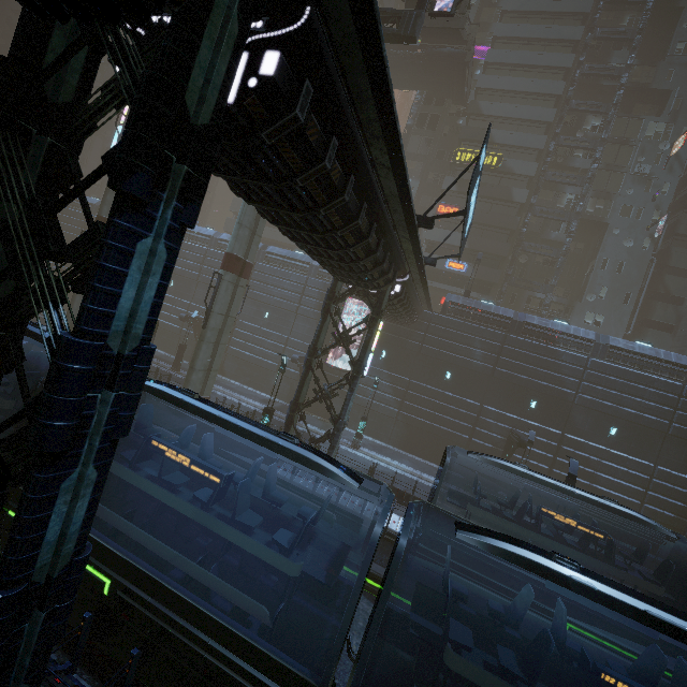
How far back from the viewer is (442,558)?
37.4ft

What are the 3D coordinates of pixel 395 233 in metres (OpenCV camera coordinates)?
(1.93, -4.08, 12.73)

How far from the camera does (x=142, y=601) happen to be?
672 centimetres

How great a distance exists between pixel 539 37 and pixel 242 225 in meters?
41.8

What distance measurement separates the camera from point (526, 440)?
2330 centimetres

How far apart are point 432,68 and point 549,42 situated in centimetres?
1318

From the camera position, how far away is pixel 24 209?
4.34 metres

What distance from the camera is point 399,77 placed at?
1572 inches

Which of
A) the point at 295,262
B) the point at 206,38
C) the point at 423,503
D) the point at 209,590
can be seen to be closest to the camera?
the point at 206,38

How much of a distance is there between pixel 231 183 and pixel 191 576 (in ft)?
28.1

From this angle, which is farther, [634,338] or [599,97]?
[599,97]

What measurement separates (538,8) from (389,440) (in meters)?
49.1

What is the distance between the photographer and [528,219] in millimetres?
37625

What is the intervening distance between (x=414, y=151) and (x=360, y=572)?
46.2 meters

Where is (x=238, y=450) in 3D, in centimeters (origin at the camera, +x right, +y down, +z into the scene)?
(-567, 579, 1861)

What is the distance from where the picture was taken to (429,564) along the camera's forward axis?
11.5 m

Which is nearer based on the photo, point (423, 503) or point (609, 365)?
point (423, 503)

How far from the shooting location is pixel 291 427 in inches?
709

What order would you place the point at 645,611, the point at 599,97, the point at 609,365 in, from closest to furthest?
the point at 645,611 < the point at 609,365 < the point at 599,97

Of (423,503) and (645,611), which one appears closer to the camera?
(645,611)

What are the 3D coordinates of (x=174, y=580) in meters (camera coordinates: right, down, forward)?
(-3.53, 4.94, 7.16)

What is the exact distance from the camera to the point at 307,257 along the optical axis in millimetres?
33750

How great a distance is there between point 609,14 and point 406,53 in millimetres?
23788
